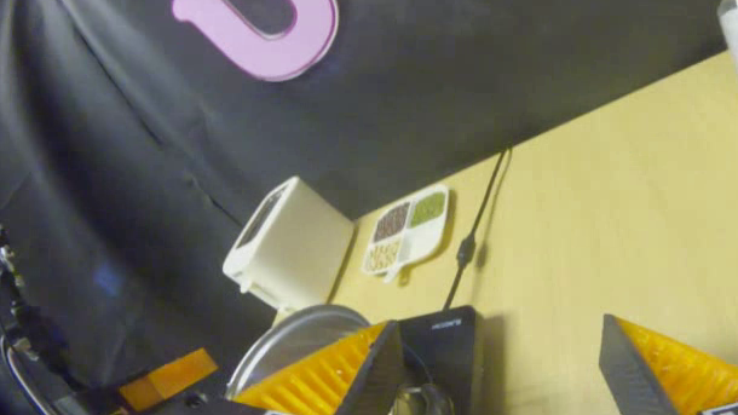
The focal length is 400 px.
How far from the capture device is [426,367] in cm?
34.2

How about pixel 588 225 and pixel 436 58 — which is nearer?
pixel 588 225

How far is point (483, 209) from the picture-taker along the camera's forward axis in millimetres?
516

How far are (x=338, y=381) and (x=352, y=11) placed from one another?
20.89 inches

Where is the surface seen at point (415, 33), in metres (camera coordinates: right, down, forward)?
(0.052, -0.274, 0.491)

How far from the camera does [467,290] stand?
449mm

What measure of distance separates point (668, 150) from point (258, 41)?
638 millimetres

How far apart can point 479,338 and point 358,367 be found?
251mm

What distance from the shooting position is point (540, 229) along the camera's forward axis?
1.416 ft

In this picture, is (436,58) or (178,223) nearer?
(436,58)

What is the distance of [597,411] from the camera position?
0.233 metres

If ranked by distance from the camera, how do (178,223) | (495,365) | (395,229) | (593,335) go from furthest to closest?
(178,223), (395,229), (495,365), (593,335)

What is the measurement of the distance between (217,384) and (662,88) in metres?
1.199

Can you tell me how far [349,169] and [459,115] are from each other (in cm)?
24.7

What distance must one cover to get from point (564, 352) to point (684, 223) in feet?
0.610

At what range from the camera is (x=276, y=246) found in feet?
2.137

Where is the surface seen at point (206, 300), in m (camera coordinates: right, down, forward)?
(-0.451, 0.280, 0.952)

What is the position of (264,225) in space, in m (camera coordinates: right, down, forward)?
(-0.187, 0.038, 0.670)

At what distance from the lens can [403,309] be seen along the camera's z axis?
505 mm

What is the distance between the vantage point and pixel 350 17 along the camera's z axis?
500 mm

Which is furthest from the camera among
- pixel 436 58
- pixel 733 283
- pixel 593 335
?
pixel 436 58

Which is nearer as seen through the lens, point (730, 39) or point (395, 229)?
point (730, 39)

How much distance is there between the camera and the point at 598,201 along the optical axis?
1.282ft
